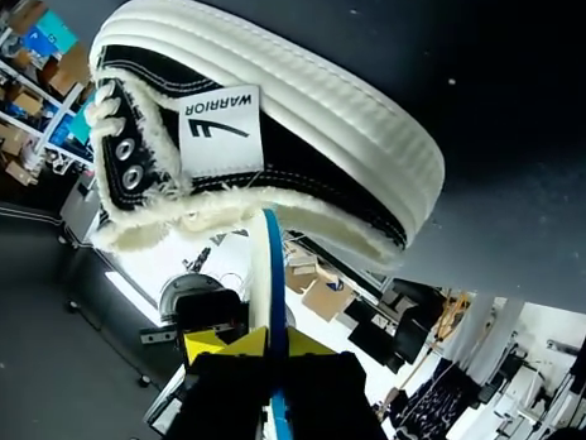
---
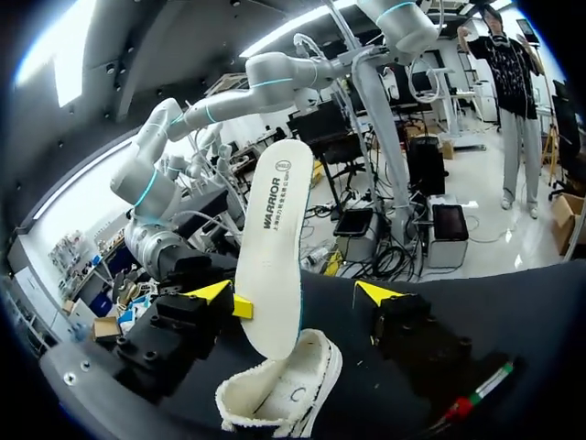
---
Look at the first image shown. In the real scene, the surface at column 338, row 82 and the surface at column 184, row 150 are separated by 6.7cm, point to point.
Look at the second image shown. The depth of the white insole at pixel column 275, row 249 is 17.8cm.
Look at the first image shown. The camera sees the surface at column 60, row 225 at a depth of 258.8cm.
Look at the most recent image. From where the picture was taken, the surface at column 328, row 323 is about 26.6cm away.
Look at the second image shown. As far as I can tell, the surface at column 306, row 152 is 18.0cm from the camera.
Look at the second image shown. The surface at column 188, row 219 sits 119.2cm from the camera.
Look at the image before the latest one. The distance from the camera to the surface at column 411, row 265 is 27.7cm.
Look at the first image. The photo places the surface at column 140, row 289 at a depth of 290.0cm.
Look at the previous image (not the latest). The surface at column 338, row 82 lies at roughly 9.3cm from the camera.
